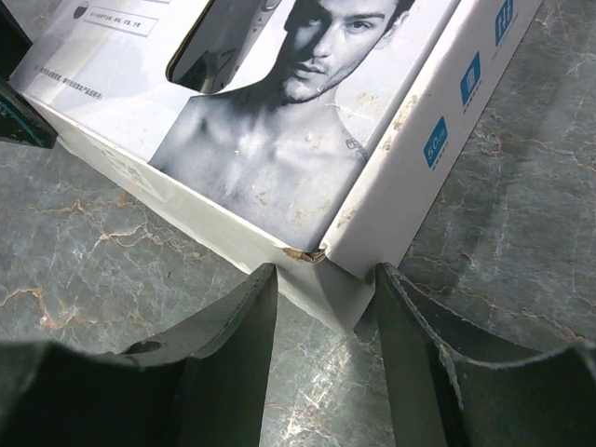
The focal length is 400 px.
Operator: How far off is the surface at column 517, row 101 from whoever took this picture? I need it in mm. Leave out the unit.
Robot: 170
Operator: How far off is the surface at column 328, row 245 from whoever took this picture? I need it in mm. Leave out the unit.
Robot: 118
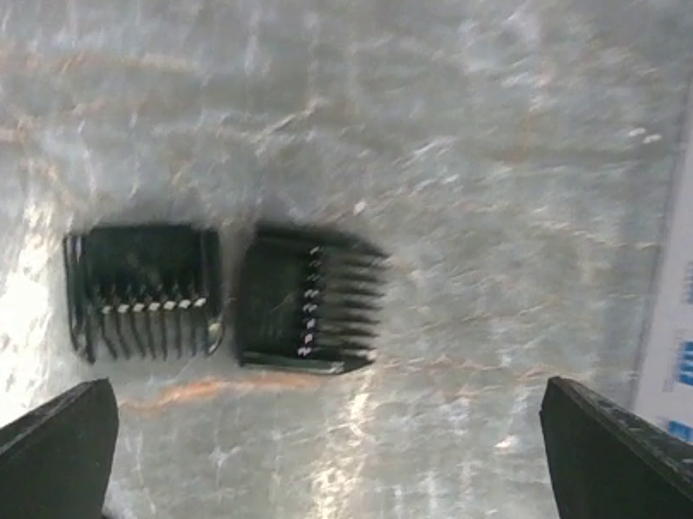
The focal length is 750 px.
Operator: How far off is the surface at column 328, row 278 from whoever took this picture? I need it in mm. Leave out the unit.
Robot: 257
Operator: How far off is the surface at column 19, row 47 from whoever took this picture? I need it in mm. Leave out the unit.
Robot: 234
